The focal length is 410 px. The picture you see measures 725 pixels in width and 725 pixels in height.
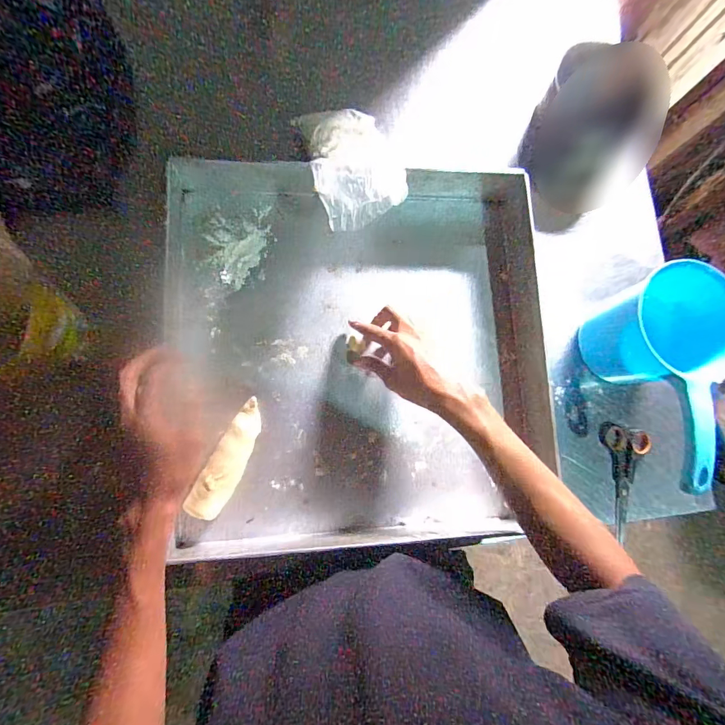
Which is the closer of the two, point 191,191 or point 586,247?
point 191,191

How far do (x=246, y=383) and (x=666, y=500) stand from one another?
0.576m

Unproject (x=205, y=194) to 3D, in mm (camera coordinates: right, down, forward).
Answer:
(-204, -217, 530)

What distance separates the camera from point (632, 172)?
634 millimetres

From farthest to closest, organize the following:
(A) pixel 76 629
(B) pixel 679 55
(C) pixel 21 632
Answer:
1. (B) pixel 679 55
2. (A) pixel 76 629
3. (C) pixel 21 632

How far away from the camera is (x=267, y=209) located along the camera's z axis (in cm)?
54.2

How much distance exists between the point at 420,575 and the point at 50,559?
1.114 ft

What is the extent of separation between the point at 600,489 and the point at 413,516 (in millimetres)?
258

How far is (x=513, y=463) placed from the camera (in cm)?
41.5

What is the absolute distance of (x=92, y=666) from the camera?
0.307 meters

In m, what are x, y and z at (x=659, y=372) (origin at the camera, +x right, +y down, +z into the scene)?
(0.342, 0.012, 0.479)

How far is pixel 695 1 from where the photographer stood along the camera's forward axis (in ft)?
4.338

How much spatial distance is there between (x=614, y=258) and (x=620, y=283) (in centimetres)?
4.9

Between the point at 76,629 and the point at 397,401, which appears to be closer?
the point at 76,629

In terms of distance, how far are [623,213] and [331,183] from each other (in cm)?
46.5

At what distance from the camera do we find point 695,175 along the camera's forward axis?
4.182ft

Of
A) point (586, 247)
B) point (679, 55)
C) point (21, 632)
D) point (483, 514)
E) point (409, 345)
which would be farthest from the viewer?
point (679, 55)

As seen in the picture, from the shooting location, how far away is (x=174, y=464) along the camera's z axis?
38.5 cm

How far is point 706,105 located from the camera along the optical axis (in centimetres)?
120.8

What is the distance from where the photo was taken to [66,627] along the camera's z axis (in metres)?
0.300

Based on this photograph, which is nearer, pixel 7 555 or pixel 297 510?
pixel 7 555

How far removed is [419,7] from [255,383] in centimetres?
68.2

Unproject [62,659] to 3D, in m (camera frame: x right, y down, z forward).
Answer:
(-0.227, 0.224, 0.291)
